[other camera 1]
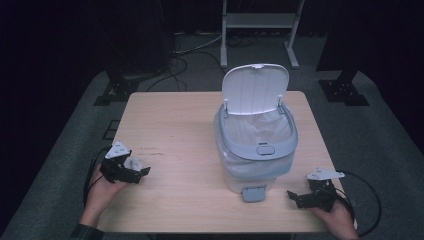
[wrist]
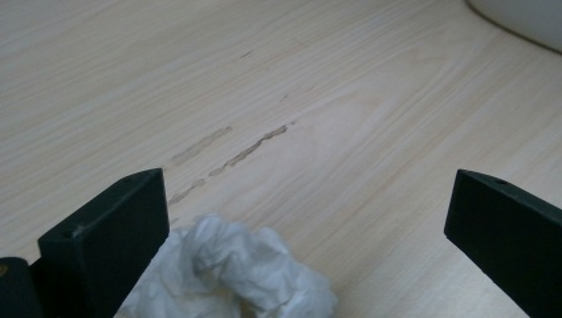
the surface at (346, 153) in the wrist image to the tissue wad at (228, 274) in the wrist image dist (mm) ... 106
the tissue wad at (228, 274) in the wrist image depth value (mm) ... 127
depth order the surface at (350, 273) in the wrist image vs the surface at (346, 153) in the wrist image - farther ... surface at (346, 153) in the wrist image
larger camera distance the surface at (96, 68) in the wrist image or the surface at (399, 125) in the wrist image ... surface at (96, 68) in the wrist image
